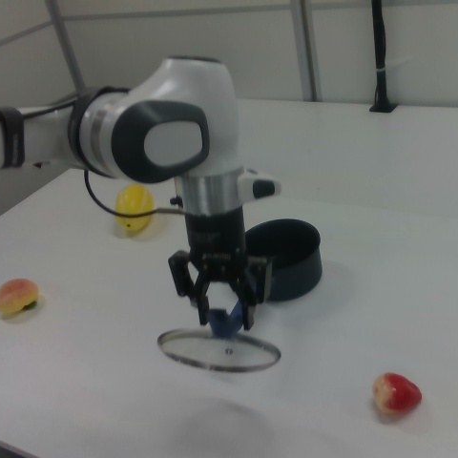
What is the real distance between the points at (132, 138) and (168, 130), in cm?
3.9
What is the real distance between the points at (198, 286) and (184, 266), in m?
0.034
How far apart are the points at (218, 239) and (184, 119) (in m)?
0.164
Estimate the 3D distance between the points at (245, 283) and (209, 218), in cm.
10.6
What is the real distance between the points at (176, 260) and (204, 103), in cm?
22.8
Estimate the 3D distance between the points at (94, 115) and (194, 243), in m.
0.196
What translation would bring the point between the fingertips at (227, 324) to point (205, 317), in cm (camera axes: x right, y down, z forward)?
-3.0, -1.1, 0.0
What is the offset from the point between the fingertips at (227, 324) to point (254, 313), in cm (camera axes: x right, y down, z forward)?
3.9, -1.9, -2.1
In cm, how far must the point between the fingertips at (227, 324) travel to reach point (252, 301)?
6.2
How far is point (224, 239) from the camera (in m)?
0.720
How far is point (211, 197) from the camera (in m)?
0.690
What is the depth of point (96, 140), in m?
0.611
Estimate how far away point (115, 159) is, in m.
0.598
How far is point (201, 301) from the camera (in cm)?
79.2
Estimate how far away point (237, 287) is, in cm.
75.4
